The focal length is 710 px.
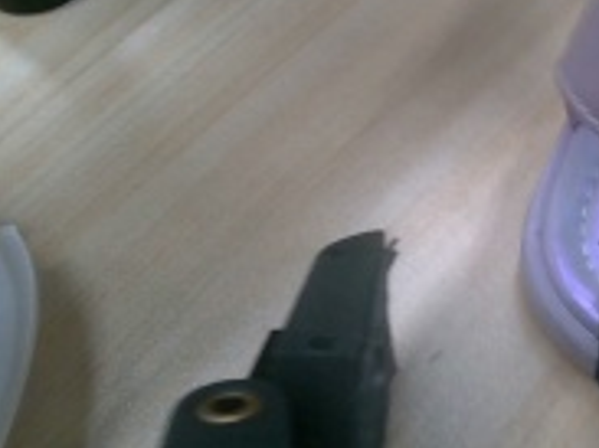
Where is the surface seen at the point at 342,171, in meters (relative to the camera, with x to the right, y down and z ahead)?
(0.009, -0.010, 0.142)

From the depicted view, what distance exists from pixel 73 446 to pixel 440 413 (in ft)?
0.199

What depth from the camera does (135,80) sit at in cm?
15.9

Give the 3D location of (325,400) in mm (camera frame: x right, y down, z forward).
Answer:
(3, 18, 72)

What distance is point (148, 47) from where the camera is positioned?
0.163 metres

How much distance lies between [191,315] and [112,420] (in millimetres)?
21

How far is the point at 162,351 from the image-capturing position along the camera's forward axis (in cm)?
13.0

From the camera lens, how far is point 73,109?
0.157 meters

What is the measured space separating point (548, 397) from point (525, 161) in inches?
1.89

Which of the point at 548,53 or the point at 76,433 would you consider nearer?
the point at 76,433

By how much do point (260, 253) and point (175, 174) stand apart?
0.082ft

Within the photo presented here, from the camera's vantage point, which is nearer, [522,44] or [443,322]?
[443,322]

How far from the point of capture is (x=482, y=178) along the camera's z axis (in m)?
0.138

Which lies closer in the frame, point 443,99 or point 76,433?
point 76,433

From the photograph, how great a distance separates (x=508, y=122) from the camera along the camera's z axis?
14.3 centimetres

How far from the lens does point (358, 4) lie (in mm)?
163

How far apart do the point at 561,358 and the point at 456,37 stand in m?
0.076

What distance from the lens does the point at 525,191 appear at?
135mm

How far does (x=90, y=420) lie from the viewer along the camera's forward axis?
126 millimetres

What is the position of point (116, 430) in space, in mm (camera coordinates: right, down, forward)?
(-30, 34, 124)

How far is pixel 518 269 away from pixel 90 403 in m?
0.078
